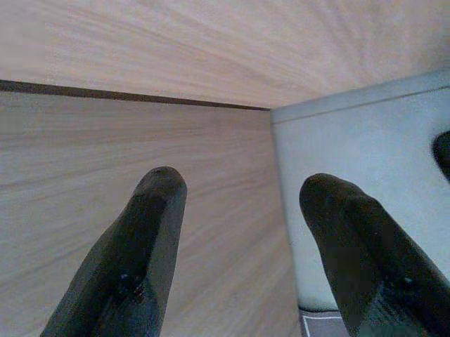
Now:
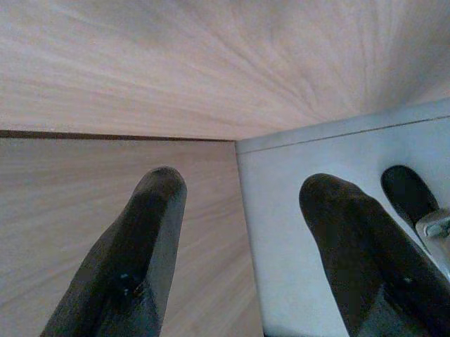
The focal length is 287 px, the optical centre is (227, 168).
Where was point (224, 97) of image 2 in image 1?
[278, 42]
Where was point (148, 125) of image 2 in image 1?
[191, 81]
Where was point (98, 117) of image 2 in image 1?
[145, 68]
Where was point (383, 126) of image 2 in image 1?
[436, 87]
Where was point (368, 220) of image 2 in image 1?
on the gripper
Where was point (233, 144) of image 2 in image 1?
[267, 111]
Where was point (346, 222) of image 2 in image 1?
on the gripper
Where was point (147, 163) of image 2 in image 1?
[187, 126]
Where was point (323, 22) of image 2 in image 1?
out of view
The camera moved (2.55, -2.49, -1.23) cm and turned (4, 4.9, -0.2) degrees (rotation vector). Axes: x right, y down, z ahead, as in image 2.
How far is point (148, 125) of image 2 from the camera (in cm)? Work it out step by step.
Match in image 1: (191, 81)
Lens distortion: small
With the camera's turn undone = (191, 81) rotated by (-4, -4.9, 0.2) degrees = (167, 101)
Parallax in y = 101 − 125 = -24 px
Pixels from centre = 101 − 168 = -67 px
Depth = (focal length × move down − pixels from centre × move ahead) ÷ parallax = (287 × (-2.49) − (-67) × (-1.23)) ÷ (-24) = (-714.63 − 82.41) ÷ (-24) = -797.04 ÷ (-24) = 33.2 cm
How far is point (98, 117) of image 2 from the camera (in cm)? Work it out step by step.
Match in image 1: (145, 68)
Lens distortion: small
With the camera's turn undone = (145, 68) rotated by (-4, -4.9, 0.2) degrees = (120, 87)
Parallax in y = 87 − 117 = -30 px
Pixels from centre = 87 − 168 = -81 px
Depth = (focal length × move down − pixels from centre × move ahead) ÷ parallax = (287 × (-2.49) − (-81) × (-1.23)) ÷ (-30) = (-714.63 − 99.63) ÷ (-30) = -814.26 ÷ (-30) = 27.1 cm
